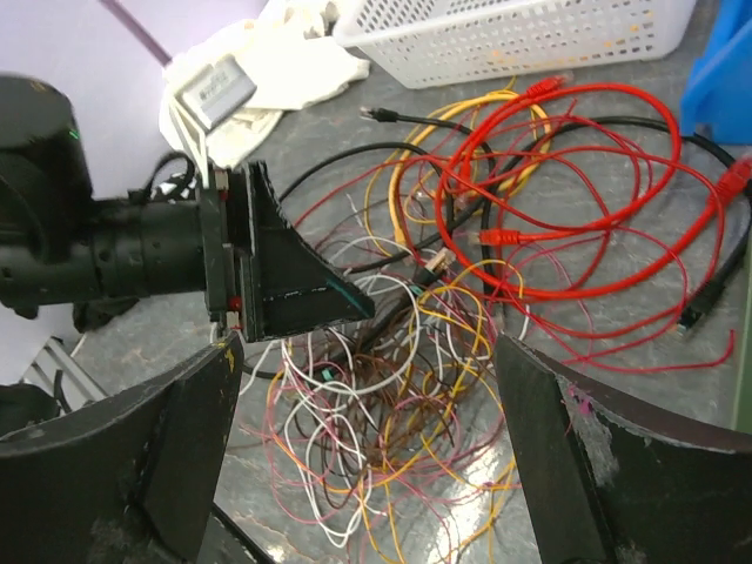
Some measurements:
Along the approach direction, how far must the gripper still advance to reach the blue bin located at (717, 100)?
0.198 m

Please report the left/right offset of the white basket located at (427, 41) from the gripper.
0.055 m right

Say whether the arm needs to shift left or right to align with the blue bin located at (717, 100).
right

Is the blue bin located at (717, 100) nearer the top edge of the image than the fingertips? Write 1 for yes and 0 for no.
1

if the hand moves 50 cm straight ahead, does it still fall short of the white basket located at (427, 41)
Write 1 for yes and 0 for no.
0

